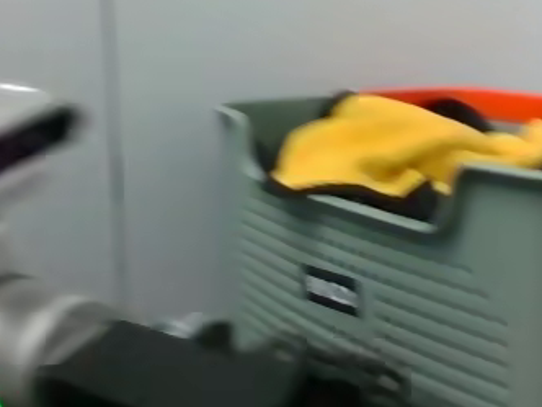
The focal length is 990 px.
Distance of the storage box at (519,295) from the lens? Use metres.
0.454 metres
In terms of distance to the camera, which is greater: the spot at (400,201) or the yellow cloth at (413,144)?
the yellow cloth at (413,144)
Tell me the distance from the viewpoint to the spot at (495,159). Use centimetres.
66.5 centimetres
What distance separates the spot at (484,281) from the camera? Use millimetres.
468 millimetres
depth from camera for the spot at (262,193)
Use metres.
0.629 metres
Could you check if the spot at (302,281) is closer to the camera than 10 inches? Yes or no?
no
